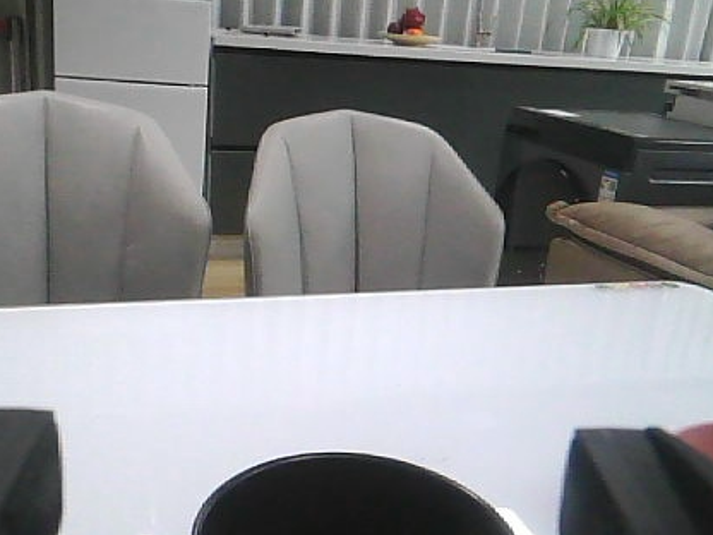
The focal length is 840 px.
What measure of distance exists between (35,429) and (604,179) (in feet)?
7.306

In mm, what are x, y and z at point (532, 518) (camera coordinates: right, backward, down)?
(128, -620, 183)

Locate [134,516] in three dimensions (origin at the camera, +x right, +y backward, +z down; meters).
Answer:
(-0.152, -0.569, 0.171)

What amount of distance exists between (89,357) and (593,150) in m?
1.754

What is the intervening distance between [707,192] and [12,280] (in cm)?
171.0

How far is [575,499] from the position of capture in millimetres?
103

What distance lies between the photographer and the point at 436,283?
153.6 cm

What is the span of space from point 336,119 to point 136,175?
384mm

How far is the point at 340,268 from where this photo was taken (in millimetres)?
1521

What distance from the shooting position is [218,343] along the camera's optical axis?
864 mm

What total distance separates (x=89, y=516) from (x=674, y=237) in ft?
4.938

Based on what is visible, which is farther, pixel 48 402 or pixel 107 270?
pixel 107 270

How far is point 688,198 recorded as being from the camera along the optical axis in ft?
7.235

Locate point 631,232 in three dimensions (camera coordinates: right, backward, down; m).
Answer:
(0.601, -1.877, -0.077)

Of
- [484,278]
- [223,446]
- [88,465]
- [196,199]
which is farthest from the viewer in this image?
[484,278]

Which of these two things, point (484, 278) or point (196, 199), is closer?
point (196, 199)

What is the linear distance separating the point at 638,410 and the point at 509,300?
0.290m

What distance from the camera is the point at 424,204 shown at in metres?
1.535

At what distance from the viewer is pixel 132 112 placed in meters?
1.421

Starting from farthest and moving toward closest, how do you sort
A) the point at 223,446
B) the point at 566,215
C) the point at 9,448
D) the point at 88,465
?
1. the point at 566,215
2. the point at 223,446
3. the point at 88,465
4. the point at 9,448

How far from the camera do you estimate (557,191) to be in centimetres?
235.8

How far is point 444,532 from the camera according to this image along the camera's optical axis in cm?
48.4

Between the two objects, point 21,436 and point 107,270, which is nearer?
point 21,436
